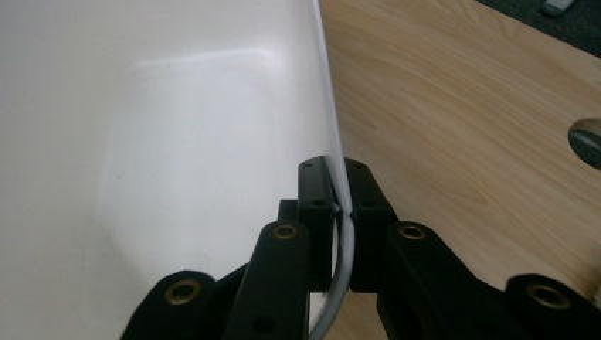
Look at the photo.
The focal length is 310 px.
Depth of the white bin seen at (162, 142) from the viewer, in m? Roughly 0.250 m.
Would you say point (329, 310) is behind point (223, 196), depth-wise, from the camera's view? Yes or no? No.
dist the white bin seen at (162, 142) to point (329, 310), in m? Roughly 0.220 m.
Next, the distance between point (506, 217) and point (265, 148). [m] Roughly 0.181 m.
How far apart are point (126, 278) and point (223, 196) in real space, point to point, in m? Roughly 0.086 m.
Point (199, 129) or point (506, 217), farther from camera? Point (199, 129).
Where along the depth axis is point (126, 278), counting from the camera, in m? Roughly 0.213 m.
Let me check the distance from point (216, 204) to point (199, 129). [m] Roughly 0.067 m.
